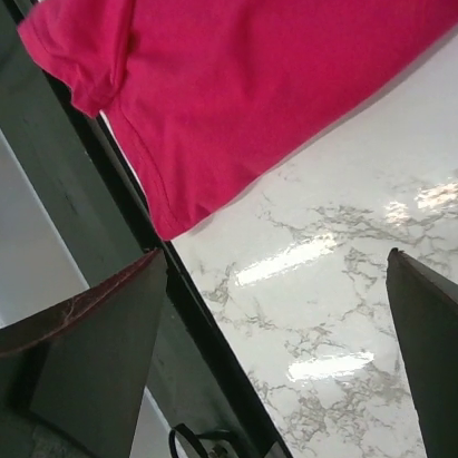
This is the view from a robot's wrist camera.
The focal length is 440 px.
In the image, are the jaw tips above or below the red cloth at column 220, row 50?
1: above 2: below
2: below
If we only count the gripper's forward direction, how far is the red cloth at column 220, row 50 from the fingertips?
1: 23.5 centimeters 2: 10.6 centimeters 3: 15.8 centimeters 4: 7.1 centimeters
2: 10.6 centimeters
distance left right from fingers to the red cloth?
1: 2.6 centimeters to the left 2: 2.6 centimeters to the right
1: 2.6 centimeters to the left
